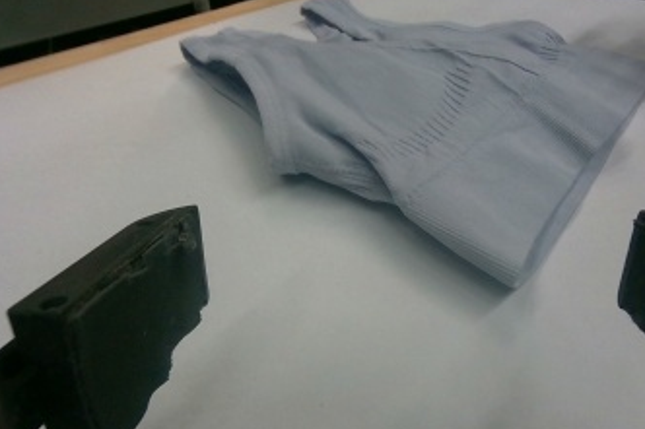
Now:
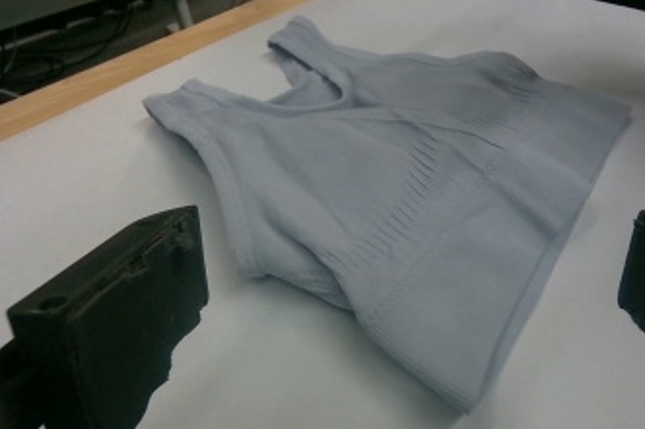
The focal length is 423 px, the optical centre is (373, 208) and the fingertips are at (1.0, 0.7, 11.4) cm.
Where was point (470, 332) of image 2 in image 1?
[510, 221]
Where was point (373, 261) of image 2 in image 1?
[410, 154]
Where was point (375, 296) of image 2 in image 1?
[414, 179]
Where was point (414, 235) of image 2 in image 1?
[450, 140]
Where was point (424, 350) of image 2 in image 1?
[465, 225]
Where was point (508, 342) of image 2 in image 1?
[547, 242]
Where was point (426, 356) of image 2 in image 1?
[467, 230]
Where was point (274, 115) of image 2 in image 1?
[311, 42]
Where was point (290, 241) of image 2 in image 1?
[325, 134]
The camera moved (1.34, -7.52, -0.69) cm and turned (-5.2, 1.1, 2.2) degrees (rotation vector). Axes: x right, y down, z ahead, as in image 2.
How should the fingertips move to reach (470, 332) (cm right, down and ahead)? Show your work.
In image 1: (510, 221)
Lens distortion: small
Corrected for the turn = (510, 221) rotated by (5.2, -1.1, -2.2) degrees = (501, 178)
Parallax in y = 178 − 332 = -154 px
Pixels from centre = 178 − 208 = -30 px
Depth = (focal length × move down − pixels from centre × move ahead) / parallax = (423 × (-7.52) − (-30) × (-0.69)) / (-154) = (-3180.96 − 20.7) / (-154) = -3201.66 / (-154) = 20.8 cm
Right of the camera = (x − centre x) × depth / focal length = (470 − 373) × 20.8 / 423 = 4.8 cm
Down from the camera = (y − centre y) × depth / focal length = (332 − 208) × 20.8 / 423 = 6.1 cm
Offset = (right, down, depth) − fingertips = (4.8, 6.1, 20.8) − (1.0, 0.7, 11.4) = (3.8, 5.4, 9.4) cm
Is that point where the fingertips would close? no
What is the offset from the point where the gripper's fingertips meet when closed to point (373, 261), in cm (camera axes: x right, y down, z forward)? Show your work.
In image 1: (410, 154)
Lens distortion: small
Corrected for the turn = (410, 154) rotated by (5.2, -1.1, -2.2) degrees = (399, 113)
Parallax in y = 113 − 261 = -148 px
Pixels from centre = 113 − 208 = -95 px
Depth = (focal length × move down − pixels from centre × move ahead) / parallax = (423 × (-7.52) − (-95) × (-0.69)) / (-148) = (-3180.96 − 65.55) / (-148) = -3246.51 / (-148) = 21.9 cm
Right of the camera = (x − centre x) × depth / focal length = (373 − 373) × 21.9 / 423 = 0.0 cm
Down from the camera = (y − centre y) × depth / focal length = (261 − 208) × 21.9 / 423 = 2.7 cm
Offset = (right, down, depth) − fingertips = (0.0, 2.7, 21.9) − (1.0, 0.7, 11.4) = (-1.0, 2.0, 10.5) cm
Is that point where the fingertips would close? no
